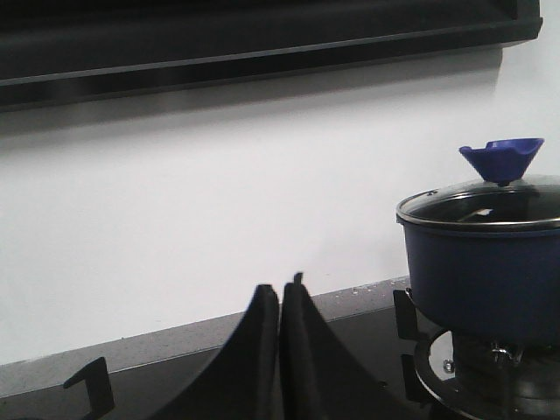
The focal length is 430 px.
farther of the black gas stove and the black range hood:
black range hood
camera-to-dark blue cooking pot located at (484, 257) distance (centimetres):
29
